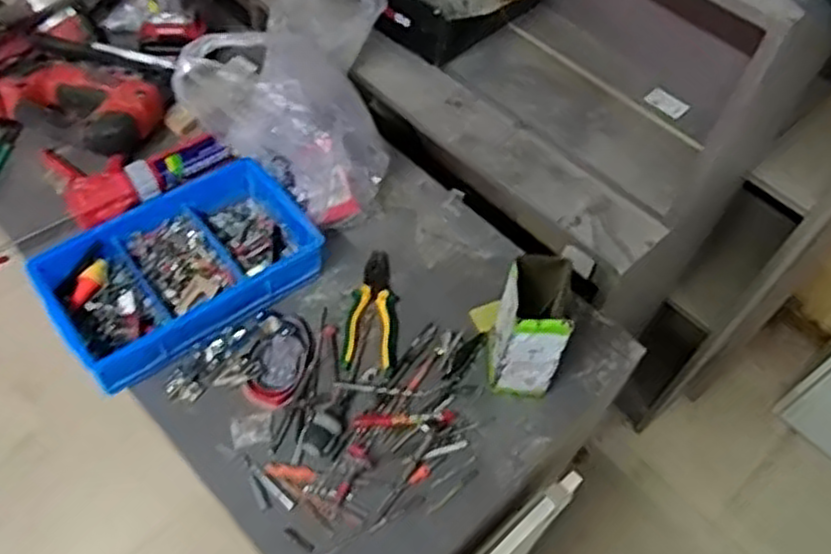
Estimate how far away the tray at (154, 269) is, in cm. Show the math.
Edge pixels: (58, 334), (300, 207)
Physical span across the line of sight ≈ 38.1 cm
Apparent span = sqrt((300 - 58)^2 + (334 - 207)^2) = 273 px
Focal length ≈ 750 px
Depth = focal length * physical span / apparent span = 750 * 38.1 / 273 = 104.7 cm
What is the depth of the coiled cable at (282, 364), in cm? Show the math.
Edge pixels: (296, 317), (263, 408)
Physical span across the line of sight ≈ 12.9 cm
Apparent span = sqrt((296 - 263)^2 + (408 - 317)^2) = 97 px
Depth = focal length * physical span / apparent span = 750 * 12.9 / 97 = 99.7 cm
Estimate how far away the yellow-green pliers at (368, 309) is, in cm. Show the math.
Edge pixels: (386, 253), (378, 371)
Physical span across the line of sight ≈ 16.7 cm
Apparent span = sqrt((386 - 378)^2 + (371 - 253)^2) = 118 px
Depth = focal length * physical span / apparent span = 750 * 16.7 / 118 = 106.1 cm
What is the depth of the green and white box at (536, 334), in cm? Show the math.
Edge pixels: (552, 256), (513, 395)
Physical span across the line of sight ≈ 18.6 cm
Apparent span = sqrt((552 - 513)^2 + (395 - 256)^2) = 144 px
Depth = focal length * physical span / apparent span = 750 * 18.6 / 144 = 96.9 cm
